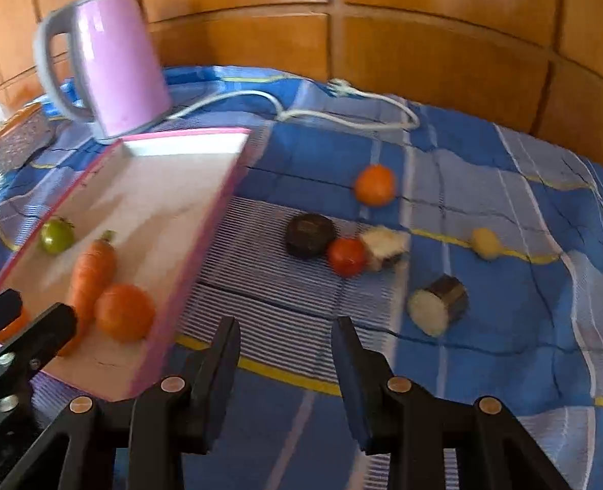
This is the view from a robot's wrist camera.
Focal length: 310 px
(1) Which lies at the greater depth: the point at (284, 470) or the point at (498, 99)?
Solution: the point at (498, 99)
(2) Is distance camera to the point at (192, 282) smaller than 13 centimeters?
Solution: no
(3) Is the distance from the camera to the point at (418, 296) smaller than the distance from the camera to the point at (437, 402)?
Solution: no
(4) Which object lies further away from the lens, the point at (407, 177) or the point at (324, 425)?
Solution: the point at (407, 177)
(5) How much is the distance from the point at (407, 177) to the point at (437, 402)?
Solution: 28.4 centimeters
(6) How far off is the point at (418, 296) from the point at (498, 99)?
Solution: 45.1 centimeters
